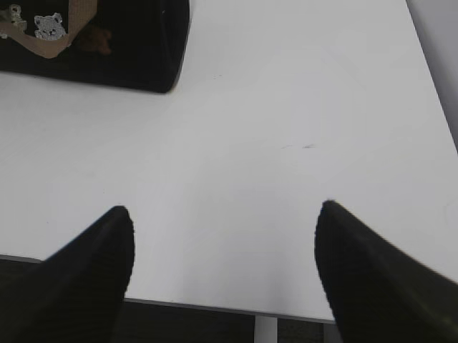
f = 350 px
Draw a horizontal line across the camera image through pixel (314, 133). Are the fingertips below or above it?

Below.

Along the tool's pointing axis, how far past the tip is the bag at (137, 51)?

About 28.0 cm.

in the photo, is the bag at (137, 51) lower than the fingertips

No.

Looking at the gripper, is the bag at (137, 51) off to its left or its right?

Left.

